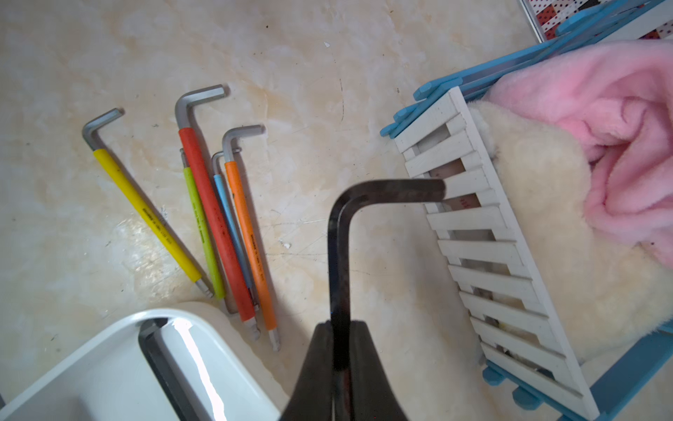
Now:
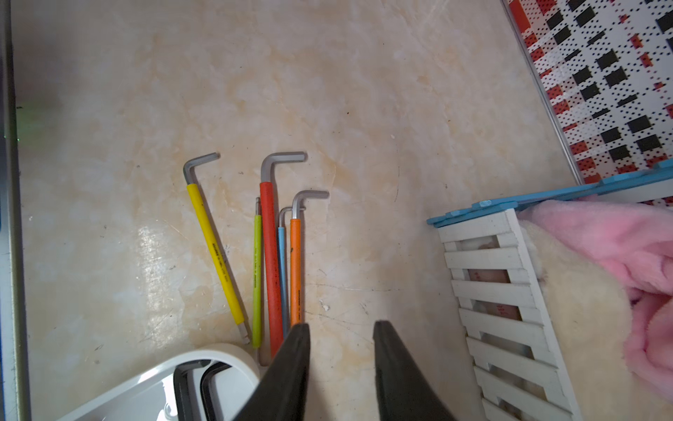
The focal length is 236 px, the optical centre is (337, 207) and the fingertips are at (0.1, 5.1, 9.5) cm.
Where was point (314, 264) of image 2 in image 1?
[265, 205]
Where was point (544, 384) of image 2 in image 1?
[506, 261]
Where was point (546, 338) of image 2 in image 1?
[503, 215]
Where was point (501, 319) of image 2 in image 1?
[463, 211]
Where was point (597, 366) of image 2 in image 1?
[557, 231]
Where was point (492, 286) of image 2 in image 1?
[449, 180]
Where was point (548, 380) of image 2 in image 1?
[509, 256]
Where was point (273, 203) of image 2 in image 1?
[200, 150]
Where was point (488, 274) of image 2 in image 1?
[446, 171]
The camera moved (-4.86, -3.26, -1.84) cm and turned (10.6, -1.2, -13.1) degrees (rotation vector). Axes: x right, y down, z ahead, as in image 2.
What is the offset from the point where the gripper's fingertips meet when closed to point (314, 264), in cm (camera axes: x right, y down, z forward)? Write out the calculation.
Match in image 1: (265, 205)
Lens distortion: small
With the camera's turn undone = (265, 205) rotated by (-10.6, 1.2, 13.1) degrees = (267, 233)
Disparity in x = 267 - 314 = -47 px
Pixels from centre = 267 - 337 = -70 px
Depth = (focal length · move right - pixels from centre · move ahead) / disparity = (236 · (-4.86) - (-70) · (-1.84)) / (-47) = (-1146.96 - 128.8) / (-47) = -1275.76 / (-47) = 27.1 cm
Right of the camera ≈ -2.7 cm
Down from the camera ≈ 6.1 cm
From the fingertips = (right, down, depth) - fingertips = (-2.7, 6.1, 27.1) - (0.1, 5.1, 9.5) = (-2.8, 1.0, 17.6) cm
Would closing now pinch that exact spot? no
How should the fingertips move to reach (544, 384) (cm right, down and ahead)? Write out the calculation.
Match in image 1: (506, 261)
Lens distortion: small
With the camera's turn undone = (506, 261) rotated by (-10.6, 1.2, 13.1) degrees = (504, 353)
Disparity in x = 504 - 544 = -40 px
Pixels from centre = 504 - 337 = 167 px
Depth = (focal length · move right - pixels from centre · move ahead) / disparity = (236 · (-4.86) - 167 · (-1.84)) / (-40) = (-1146.96 - (-307.28)) / (-40) = -839.68 / (-40) = 21.0 cm
Right of the camera ≈ 18.4 cm
Down from the camera ≈ 14.7 cm
From the fingertips = (right, down, depth) - fingertips = (18.4, 14.7, 21.0) - (0.1, 5.1, 9.5) = (18.3, 9.6, 11.5) cm
Would closing now pinch that exact spot? no
